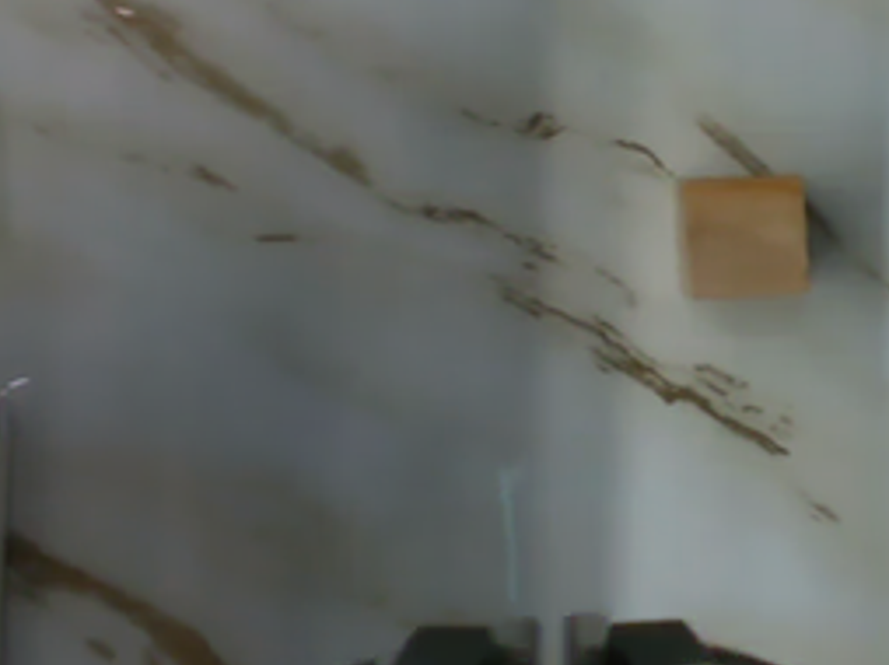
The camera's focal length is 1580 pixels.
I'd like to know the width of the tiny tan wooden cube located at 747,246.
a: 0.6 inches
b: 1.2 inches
b
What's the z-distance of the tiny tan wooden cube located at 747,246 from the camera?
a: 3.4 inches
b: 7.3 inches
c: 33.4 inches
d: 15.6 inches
d
